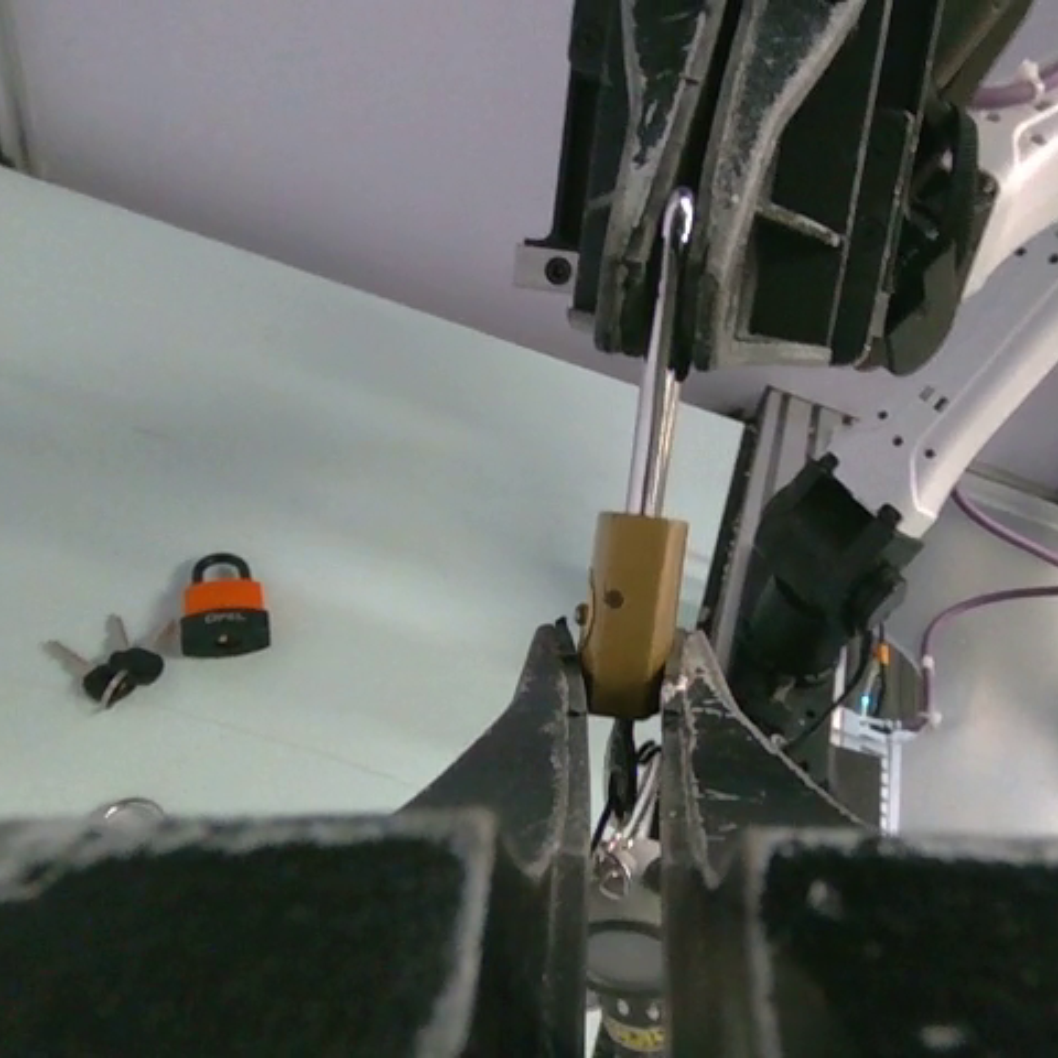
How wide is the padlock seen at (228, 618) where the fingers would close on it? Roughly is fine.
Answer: 4 cm.
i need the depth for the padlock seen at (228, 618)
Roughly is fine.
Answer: 52 cm.
